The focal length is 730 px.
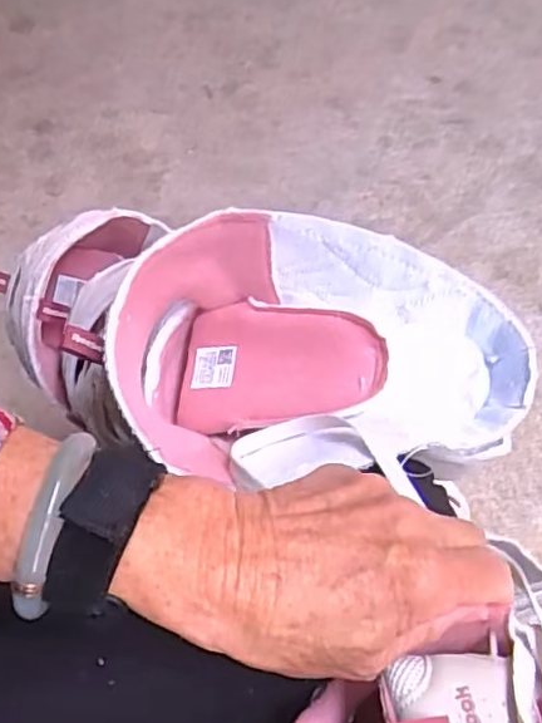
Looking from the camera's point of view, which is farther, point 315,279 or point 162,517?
point 315,279

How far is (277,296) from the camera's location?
1.386 ft

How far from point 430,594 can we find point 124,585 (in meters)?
0.10

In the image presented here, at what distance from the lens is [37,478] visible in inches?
9.46

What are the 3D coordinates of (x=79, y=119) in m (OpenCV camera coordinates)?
(-0.277, -0.347, 1.075)

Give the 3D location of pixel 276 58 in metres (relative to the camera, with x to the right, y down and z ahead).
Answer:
(0.008, -0.454, 1.138)

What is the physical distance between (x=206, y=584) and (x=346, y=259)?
0.22m

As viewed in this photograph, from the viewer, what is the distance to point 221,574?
240mm

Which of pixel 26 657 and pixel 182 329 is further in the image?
pixel 182 329

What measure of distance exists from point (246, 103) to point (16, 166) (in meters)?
0.34

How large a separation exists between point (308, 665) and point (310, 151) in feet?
2.89

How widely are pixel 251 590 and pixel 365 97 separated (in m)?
0.97

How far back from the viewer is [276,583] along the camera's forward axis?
240 millimetres

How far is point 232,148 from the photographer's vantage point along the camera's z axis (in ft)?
3.36

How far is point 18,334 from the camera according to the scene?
51.9cm

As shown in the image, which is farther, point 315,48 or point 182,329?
point 315,48

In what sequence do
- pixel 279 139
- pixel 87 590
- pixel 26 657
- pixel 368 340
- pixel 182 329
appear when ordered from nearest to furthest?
pixel 87 590, pixel 26 657, pixel 368 340, pixel 182 329, pixel 279 139

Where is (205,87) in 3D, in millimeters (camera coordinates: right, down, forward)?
(-98, -401, 1105)

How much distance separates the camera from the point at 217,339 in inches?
17.05

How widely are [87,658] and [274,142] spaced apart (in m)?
0.86

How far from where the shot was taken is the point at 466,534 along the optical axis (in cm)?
27.6

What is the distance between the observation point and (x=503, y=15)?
1.17m

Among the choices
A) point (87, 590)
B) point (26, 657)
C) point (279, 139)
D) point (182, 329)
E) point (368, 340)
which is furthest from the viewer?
point (279, 139)
